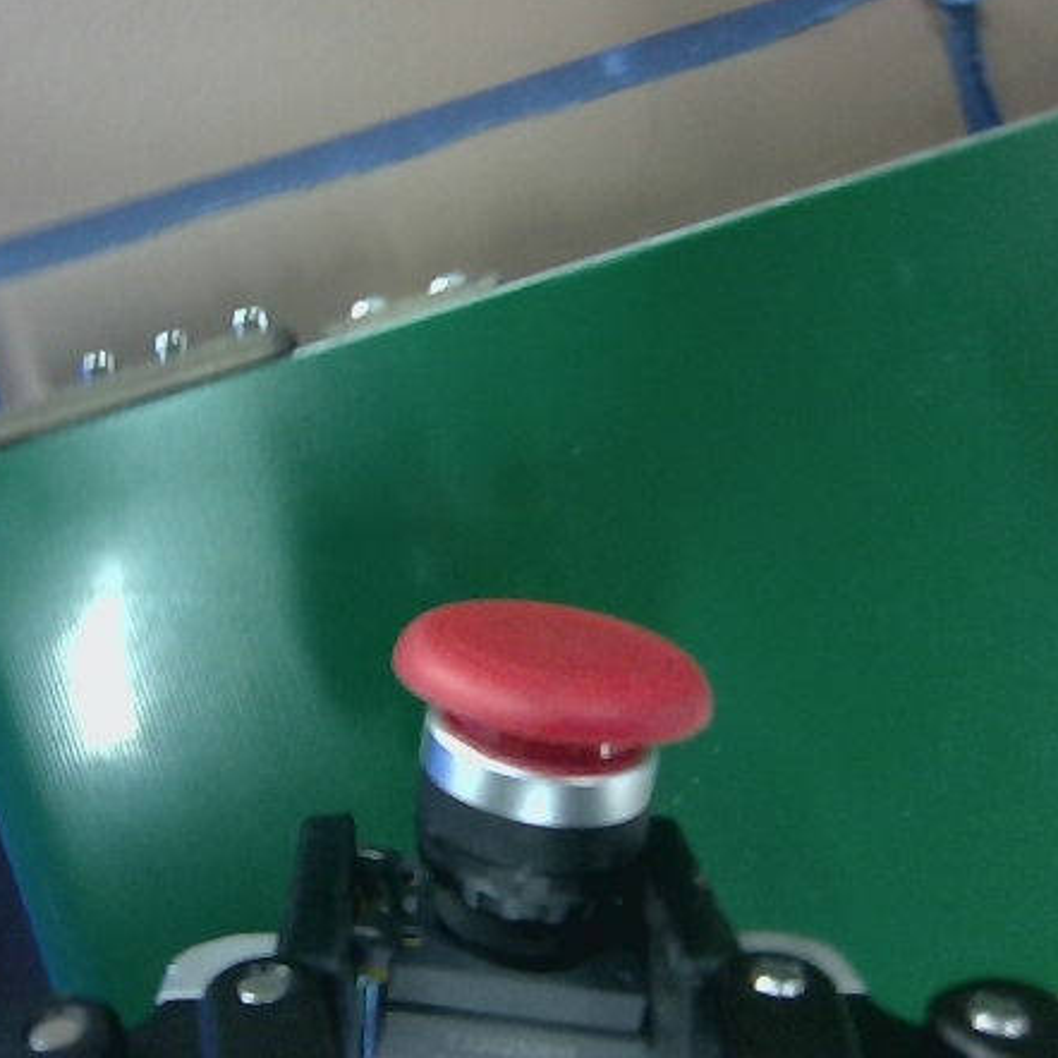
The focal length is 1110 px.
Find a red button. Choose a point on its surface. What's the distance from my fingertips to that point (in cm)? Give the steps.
Where the fingertips would meet: pixel (485, 886), depth ≈ 16.0 cm
Red button: pixel (561, 688), depth ≈ 13.3 cm
Ahead = object depth − fingertip depth = 13.3 − 16.0 = -2.7 cm
Right of the fingertips ≈ 0.7 cm
Down from the fingertips ≈ -3.4 cm
Straight-line distance = √(ahead² + right² + down²) = √((-2.7)² + 0.7² + (-3.4)²) = 4.4 cm
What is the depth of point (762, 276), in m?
0.190
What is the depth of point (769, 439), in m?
0.192
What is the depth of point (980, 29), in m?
0.253
